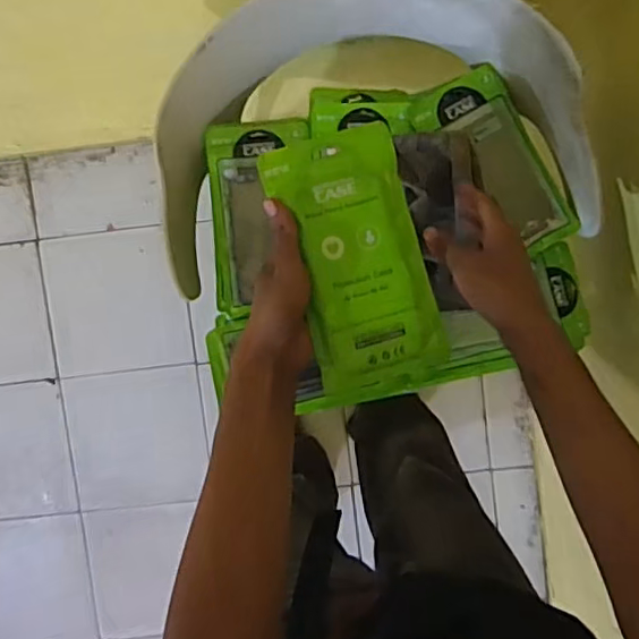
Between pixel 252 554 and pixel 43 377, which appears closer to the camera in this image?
pixel 252 554

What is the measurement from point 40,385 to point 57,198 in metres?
0.404

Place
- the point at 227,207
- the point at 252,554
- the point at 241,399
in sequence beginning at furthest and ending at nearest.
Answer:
the point at 227,207, the point at 241,399, the point at 252,554

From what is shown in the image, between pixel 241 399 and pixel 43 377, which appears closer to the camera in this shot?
pixel 241 399

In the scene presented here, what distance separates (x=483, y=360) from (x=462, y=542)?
239mm

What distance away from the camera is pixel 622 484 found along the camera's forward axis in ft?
1.498

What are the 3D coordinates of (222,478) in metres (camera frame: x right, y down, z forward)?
(-0.071, 0.117, 0.494)

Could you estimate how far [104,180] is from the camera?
1.433m

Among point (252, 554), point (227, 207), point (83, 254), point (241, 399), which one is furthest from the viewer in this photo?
point (83, 254)

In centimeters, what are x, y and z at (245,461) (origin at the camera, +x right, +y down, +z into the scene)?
(-5.5, 10.6, 49.9)

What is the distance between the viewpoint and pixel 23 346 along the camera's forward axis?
1451mm

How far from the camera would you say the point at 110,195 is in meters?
1.439

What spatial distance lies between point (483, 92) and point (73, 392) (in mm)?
1097

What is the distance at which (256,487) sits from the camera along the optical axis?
0.492 meters

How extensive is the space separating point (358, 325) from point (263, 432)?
0.123m

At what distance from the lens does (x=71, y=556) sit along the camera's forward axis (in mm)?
1524

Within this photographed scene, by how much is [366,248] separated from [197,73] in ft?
0.962

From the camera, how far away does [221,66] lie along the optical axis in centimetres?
72.1

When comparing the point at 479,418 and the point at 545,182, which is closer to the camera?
the point at 545,182

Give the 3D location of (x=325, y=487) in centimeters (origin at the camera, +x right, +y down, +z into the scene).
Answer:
(1.3, 34.0, 135.6)

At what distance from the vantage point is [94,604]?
4.987 feet

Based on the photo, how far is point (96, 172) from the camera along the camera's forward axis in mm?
1429

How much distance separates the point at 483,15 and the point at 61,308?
108.6 cm
